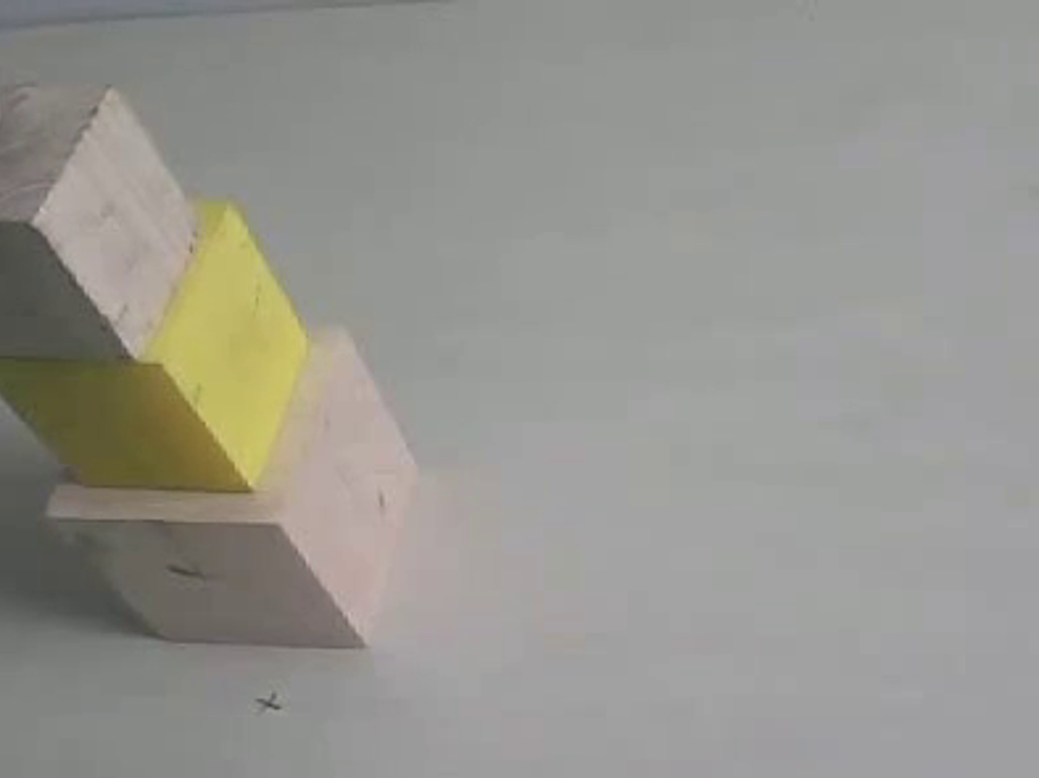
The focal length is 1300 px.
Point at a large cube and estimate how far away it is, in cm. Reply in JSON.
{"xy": [278, 565], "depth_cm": 40.7}
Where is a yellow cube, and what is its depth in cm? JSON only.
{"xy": [183, 415], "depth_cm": 36.0}
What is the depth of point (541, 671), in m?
0.431
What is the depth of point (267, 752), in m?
0.436
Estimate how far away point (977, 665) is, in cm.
40.0
